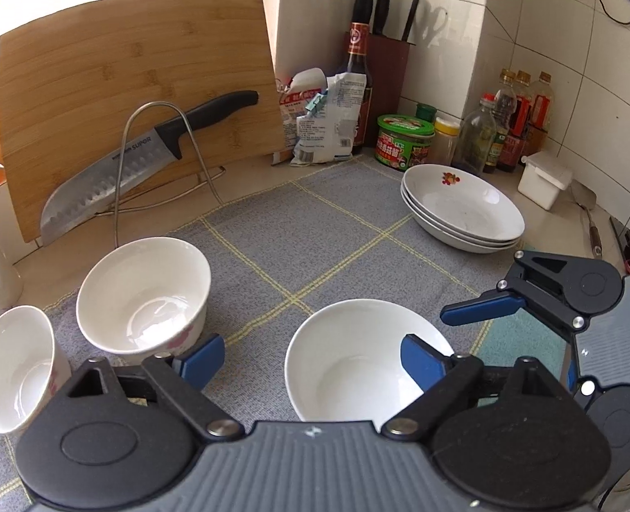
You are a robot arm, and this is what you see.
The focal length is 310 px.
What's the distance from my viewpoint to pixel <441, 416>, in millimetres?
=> 61 mm
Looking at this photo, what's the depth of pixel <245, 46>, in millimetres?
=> 321 mm
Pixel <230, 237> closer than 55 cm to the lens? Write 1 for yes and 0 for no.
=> 1
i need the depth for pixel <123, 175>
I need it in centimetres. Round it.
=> 27 cm
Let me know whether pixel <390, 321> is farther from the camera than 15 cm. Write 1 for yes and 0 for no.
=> 1
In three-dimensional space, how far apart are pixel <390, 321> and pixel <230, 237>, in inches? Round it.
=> 8 in
